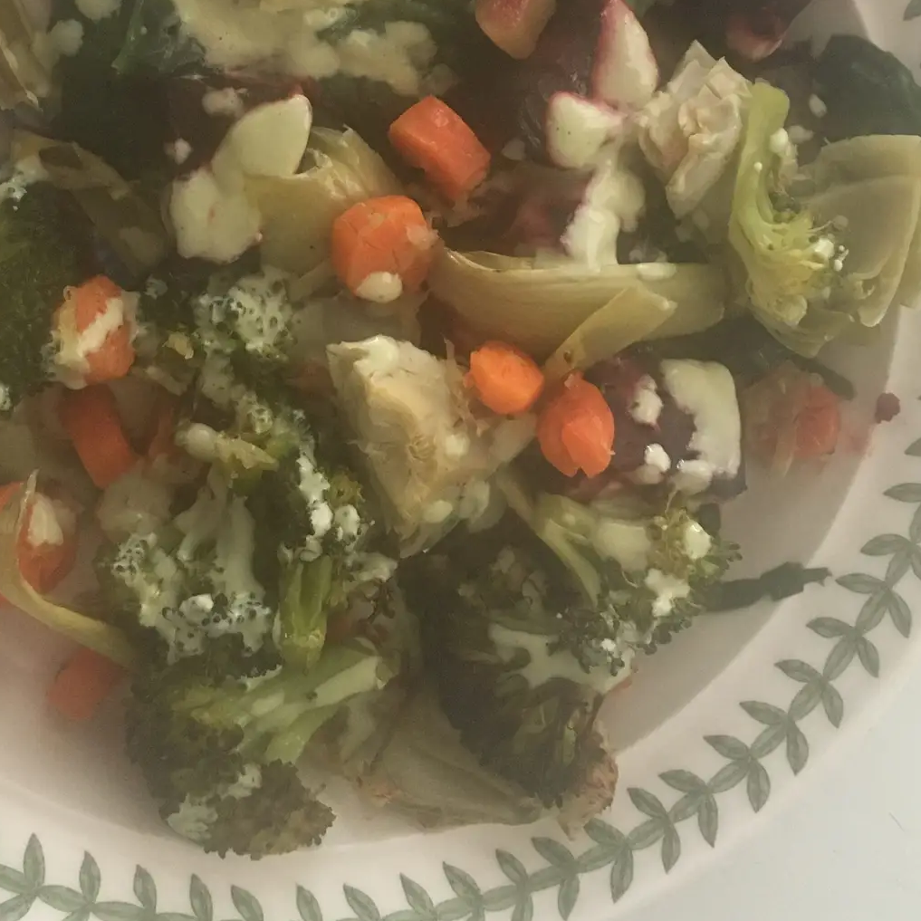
The pale yellow artichoke piece located at column 570, row 296 sits 0.269m from the camera.
The distance between the camera and the broccoli floret located at column 293, row 470 comes out to 0.267m.
The longest visible dimension of the pale yellow artichoke piece located at column 570, row 296 is 0.048m.
